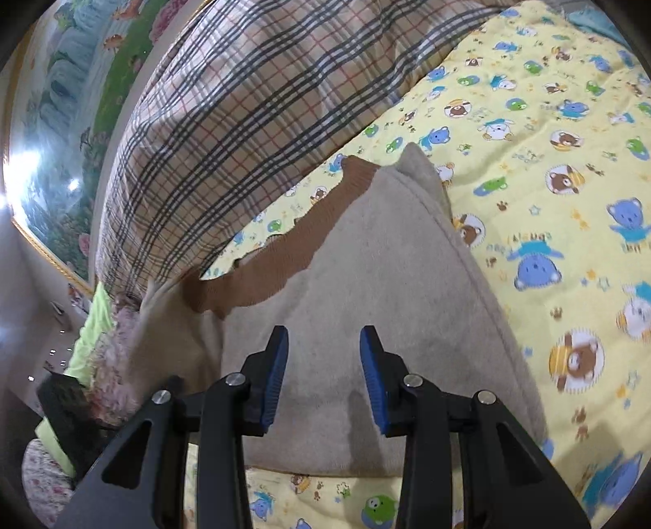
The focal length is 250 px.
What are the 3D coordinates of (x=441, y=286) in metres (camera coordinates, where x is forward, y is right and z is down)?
(0.134, 0.067, 0.012)

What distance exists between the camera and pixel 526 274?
0.11 meters

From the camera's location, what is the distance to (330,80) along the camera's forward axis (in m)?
0.30

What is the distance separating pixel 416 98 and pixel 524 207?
234 mm

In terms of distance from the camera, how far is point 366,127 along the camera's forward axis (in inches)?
13.19

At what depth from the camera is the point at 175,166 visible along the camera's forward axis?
0.38 metres

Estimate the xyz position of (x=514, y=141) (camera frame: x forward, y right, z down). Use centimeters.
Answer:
(14.8, 15.8, -10.4)

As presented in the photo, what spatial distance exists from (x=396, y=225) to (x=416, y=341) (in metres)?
0.09

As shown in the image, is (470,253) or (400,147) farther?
(400,147)

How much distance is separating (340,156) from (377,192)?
0.552 feet

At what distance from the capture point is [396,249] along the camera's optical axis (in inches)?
6.80

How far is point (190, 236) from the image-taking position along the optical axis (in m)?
0.49

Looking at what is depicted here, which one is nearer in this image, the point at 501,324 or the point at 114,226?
the point at 501,324

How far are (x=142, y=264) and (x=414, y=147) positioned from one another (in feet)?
2.20

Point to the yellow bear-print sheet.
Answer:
(551, 133)

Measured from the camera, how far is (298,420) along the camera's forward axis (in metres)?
0.17

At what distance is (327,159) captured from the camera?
0.38 meters

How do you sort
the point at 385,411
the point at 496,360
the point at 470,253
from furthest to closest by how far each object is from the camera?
the point at 470,253 → the point at 496,360 → the point at 385,411
